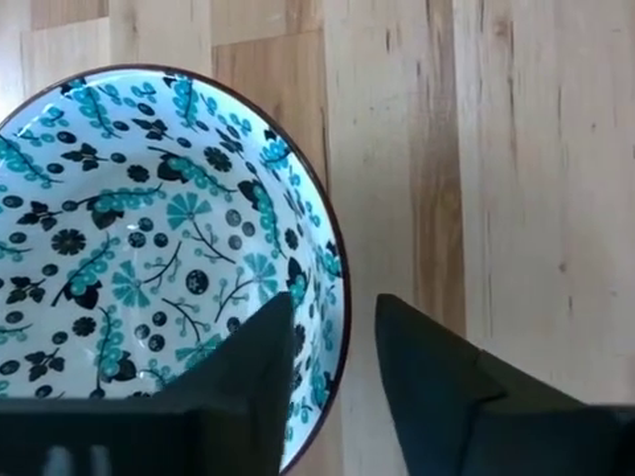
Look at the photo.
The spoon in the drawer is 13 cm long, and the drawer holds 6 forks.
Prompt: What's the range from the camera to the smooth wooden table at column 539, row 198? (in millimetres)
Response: Roughly 138 millimetres from the viewpoint.

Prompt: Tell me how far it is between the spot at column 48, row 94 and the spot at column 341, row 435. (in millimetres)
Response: Straight line: 139 millimetres.

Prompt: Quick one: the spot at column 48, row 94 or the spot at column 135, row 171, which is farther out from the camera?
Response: The spot at column 135, row 171 is the farther one.

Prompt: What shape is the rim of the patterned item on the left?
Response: round

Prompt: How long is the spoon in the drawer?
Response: 13 cm

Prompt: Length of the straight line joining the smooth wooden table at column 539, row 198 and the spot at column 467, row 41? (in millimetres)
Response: Estimated: 56 millimetres.

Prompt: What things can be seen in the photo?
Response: a patterned bowl, a wooden surface and dark gripper fingers

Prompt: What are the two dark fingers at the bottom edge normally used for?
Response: gripping objects

